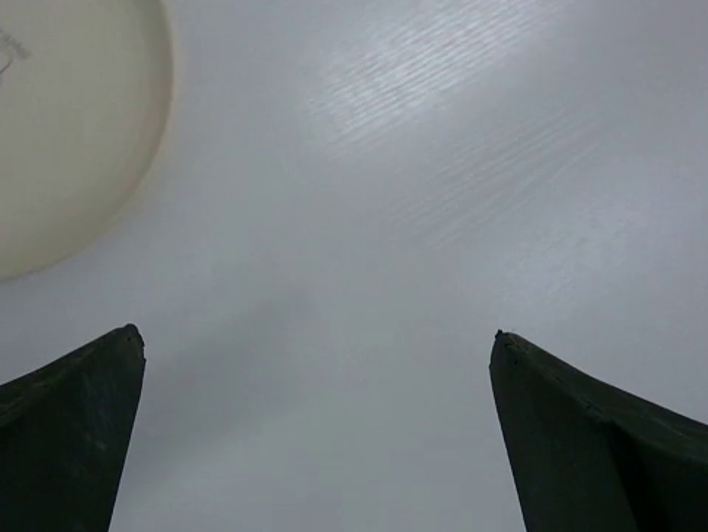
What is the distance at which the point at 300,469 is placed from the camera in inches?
13.14

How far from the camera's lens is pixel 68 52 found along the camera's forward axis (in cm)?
27.1

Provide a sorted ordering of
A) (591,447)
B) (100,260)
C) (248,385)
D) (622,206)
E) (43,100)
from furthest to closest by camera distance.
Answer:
(622,206) > (248,385) > (100,260) > (43,100) > (591,447)

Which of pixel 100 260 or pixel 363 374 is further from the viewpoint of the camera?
pixel 363 374

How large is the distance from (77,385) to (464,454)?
28.7 cm

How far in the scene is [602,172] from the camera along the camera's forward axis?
33.5cm

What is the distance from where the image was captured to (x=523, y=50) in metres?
0.31

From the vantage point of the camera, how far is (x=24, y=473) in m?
0.09

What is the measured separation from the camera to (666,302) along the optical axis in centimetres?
35.8

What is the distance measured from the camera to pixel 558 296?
34.4 centimetres

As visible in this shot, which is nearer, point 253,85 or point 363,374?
point 253,85

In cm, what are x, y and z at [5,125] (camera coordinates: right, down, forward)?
(-16.6, -6.7, 27.1)

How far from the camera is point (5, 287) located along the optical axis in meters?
0.29

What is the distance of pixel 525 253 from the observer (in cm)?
33.5

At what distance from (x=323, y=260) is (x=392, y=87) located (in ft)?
0.33

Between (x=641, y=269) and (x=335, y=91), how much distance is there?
212 millimetres

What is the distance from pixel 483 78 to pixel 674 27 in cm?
11.8

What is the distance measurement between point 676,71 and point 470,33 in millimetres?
127

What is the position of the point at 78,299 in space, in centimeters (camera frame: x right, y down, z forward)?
(-14.3, 1.7, 29.5)

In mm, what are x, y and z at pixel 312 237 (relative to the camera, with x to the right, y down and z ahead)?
(-23, -15, 311)

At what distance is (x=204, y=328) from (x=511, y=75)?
0.22 meters

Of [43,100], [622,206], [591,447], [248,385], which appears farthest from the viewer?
[622,206]
